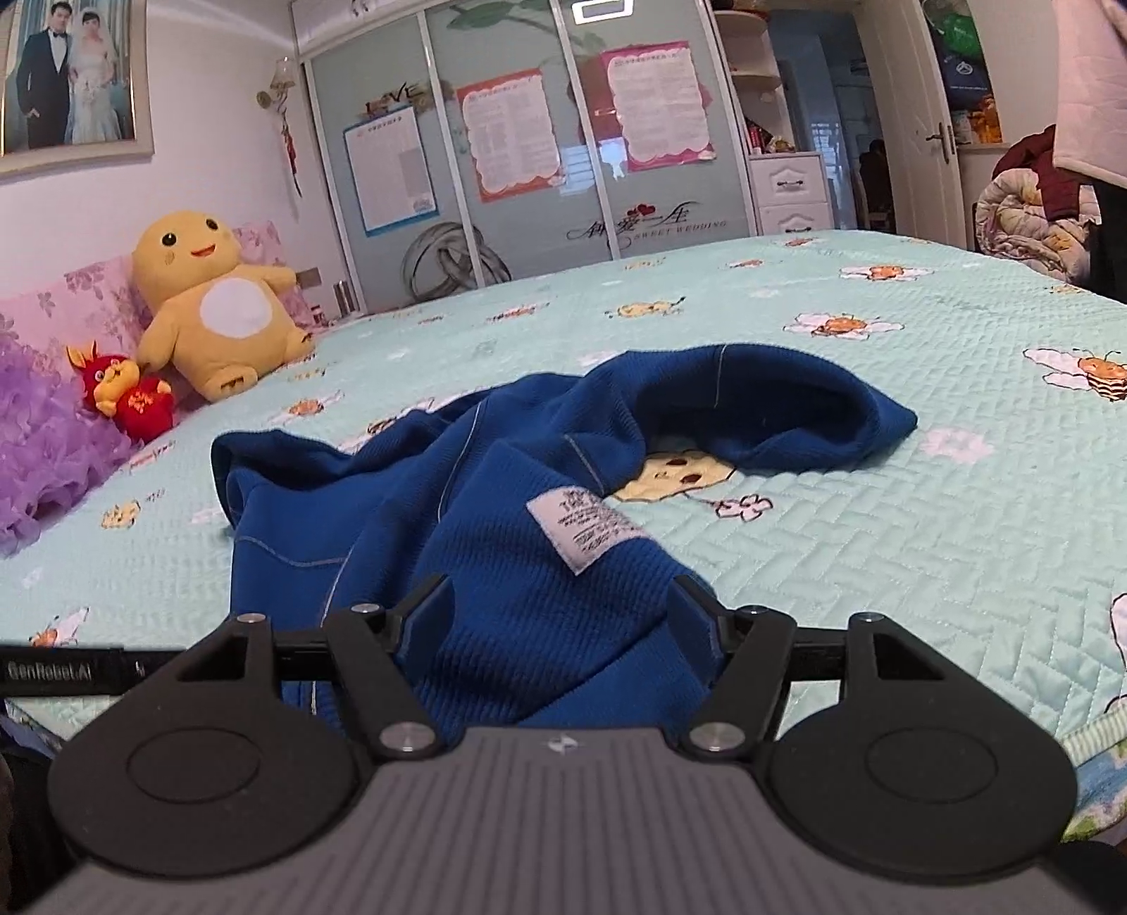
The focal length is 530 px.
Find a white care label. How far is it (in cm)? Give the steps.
Location: (589, 521)
Endpoints: (551, 544), (608, 506)
Span in the image = sqrt((608 - 551)^2 + (544 - 506)^2) = 69 px
Actual span: about 2.9 cm
Distance from the camera = focal length * actual span / span in the image = 530 * 2.9 / 69 = 22.3 cm
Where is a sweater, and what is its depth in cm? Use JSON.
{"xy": [494, 493], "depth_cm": 23.9}
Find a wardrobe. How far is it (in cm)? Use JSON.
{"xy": [529, 141], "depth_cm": 217.2}
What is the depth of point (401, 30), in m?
1.896
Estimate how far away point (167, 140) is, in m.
1.222
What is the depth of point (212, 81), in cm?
137.7
